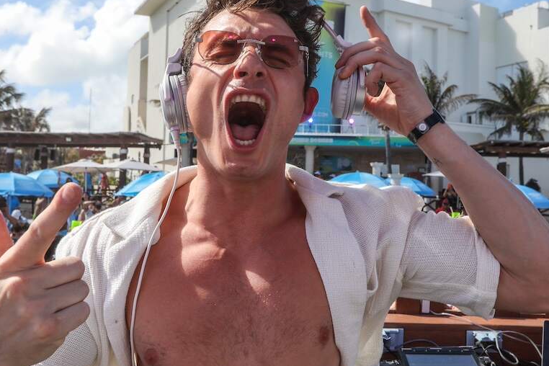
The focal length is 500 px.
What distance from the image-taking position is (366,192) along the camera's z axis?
5.82 feet

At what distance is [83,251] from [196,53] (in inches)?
30.7

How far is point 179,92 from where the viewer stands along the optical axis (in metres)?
1.80

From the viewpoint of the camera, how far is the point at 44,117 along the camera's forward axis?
52744 millimetres

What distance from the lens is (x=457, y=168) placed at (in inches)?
59.0

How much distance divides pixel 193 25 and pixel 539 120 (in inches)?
1479

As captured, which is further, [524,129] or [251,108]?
[524,129]

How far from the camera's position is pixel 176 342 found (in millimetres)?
1558

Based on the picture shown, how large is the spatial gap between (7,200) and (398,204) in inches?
553

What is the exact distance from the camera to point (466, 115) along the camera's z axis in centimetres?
4163

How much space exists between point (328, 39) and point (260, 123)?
124ft

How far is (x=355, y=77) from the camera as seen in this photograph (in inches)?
64.4

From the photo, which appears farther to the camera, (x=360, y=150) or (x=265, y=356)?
(x=360, y=150)

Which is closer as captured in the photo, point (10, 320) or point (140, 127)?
point (10, 320)

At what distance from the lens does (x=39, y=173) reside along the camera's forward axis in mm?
18082

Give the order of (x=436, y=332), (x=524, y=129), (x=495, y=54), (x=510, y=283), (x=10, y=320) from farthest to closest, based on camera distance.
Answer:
(x=495, y=54) > (x=524, y=129) > (x=436, y=332) > (x=510, y=283) > (x=10, y=320)

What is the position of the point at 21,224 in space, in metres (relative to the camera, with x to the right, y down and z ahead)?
(-4.46, 0.73, 8.89)

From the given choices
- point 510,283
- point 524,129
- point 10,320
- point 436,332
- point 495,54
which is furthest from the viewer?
point 495,54

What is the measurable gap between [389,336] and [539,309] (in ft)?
4.12

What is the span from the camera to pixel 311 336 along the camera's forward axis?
62.9 inches

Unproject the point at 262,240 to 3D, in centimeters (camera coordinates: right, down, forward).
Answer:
(-4, 20, 175)

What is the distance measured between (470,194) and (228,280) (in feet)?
2.66

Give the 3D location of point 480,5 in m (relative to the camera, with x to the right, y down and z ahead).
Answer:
(17.78, -15.36, 42.99)
